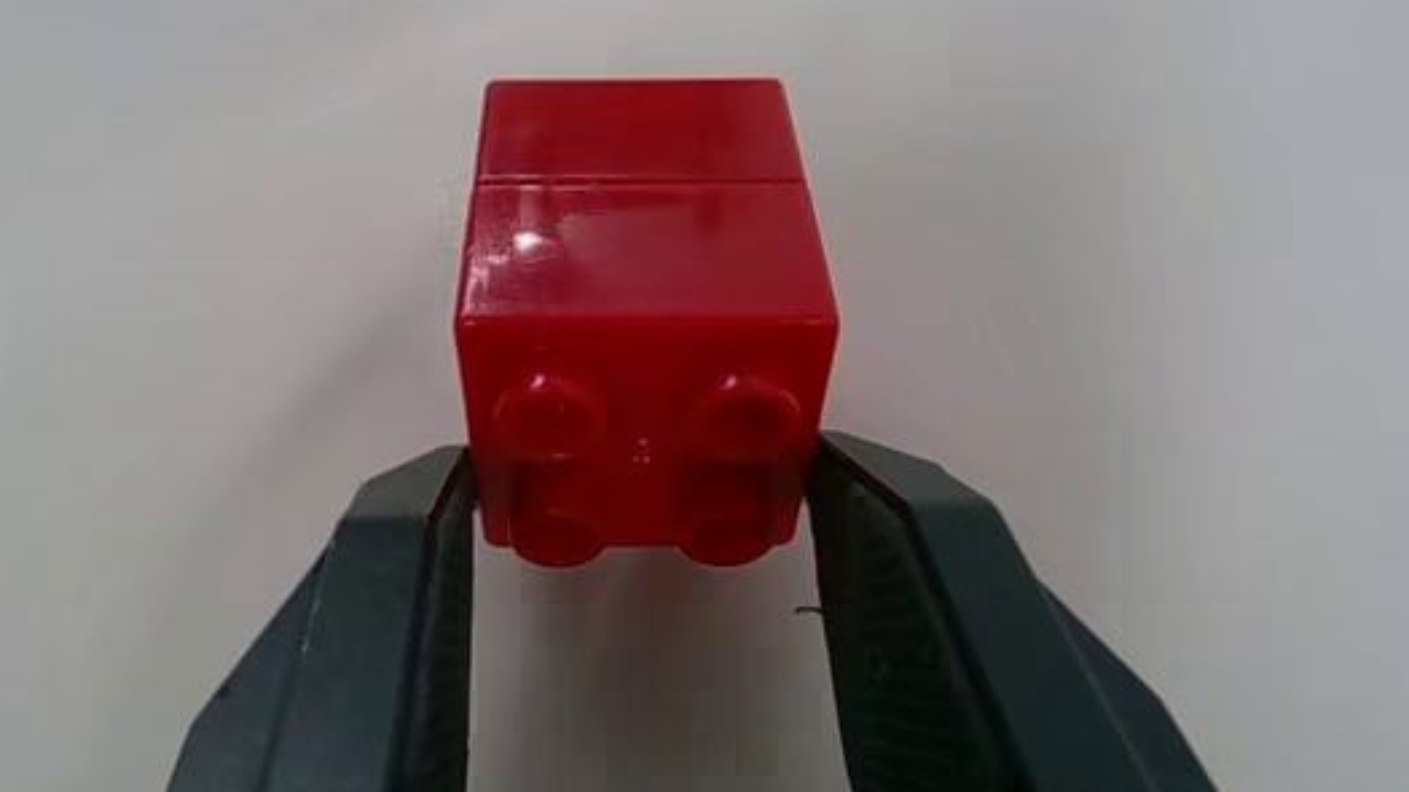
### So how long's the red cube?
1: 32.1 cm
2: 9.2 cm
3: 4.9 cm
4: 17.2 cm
3

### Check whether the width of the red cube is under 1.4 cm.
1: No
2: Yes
1

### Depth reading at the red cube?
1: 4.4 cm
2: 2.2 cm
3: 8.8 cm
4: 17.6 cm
3

